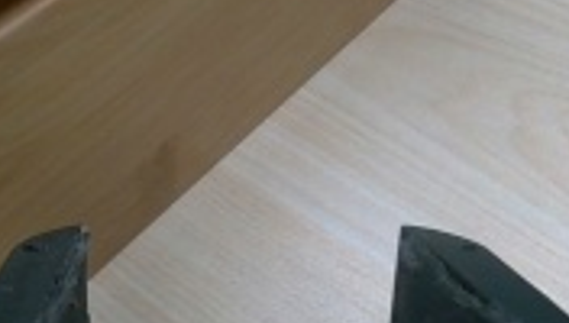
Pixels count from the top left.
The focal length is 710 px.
Question: For pixel column 66, row 260 and pixel column 111, row 221, which is farther from the camera?
Answer: pixel column 111, row 221

Question: Pixel column 182, row 205 is how far from the camera?
Answer: 171 mm

Question: Distance of pixel column 59, row 185 from the lens?
Answer: 128 mm

Question: What's the camera depth reading for pixel column 493, row 153?
Answer: 188 mm

Question: I'd like the distance from the camera to pixel column 247, row 282.
Answer: 159 mm

Question: Tell me the distance from the viewpoint to pixel column 402, row 17.
Answer: 220 mm

